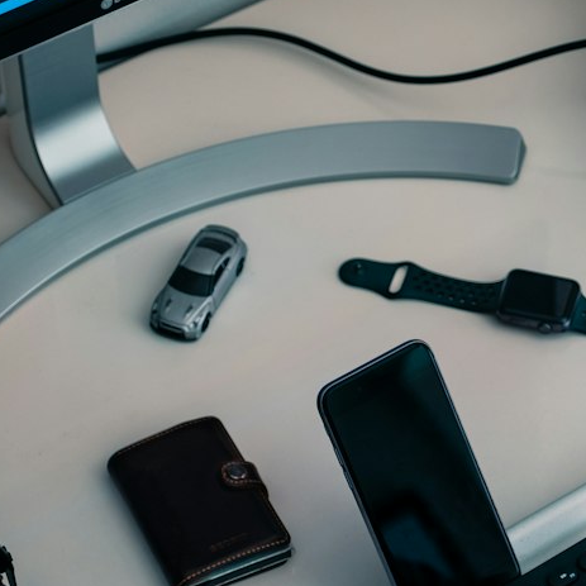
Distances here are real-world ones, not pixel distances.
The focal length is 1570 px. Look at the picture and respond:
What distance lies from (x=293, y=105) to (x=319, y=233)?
0.40 ft

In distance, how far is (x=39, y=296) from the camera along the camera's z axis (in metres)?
0.96

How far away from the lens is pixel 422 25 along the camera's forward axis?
1.12m

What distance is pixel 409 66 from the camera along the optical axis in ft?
3.57

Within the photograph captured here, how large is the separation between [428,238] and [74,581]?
315 millimetres

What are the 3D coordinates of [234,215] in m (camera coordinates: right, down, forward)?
(-0.04, -0.05, 1.00)

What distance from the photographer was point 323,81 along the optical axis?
3.56 feet

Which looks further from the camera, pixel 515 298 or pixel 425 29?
pixel 425 29

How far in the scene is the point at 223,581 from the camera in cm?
82

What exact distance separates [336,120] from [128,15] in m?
0.17

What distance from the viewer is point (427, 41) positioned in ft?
3.63

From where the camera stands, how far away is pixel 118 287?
96cm

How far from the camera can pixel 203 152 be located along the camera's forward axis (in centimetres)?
102

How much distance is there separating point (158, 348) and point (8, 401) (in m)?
0.09

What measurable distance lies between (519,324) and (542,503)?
0.41 ft

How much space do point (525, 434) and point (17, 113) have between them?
371 mm

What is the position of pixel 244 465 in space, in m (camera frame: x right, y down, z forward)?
(-0.03, 0.09, 0.85)

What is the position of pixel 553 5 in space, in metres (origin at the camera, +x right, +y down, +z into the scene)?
(0.19, -0.20, 1.12)

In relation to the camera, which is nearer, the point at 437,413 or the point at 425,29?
the point at 437,413

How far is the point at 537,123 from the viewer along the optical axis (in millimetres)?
1048
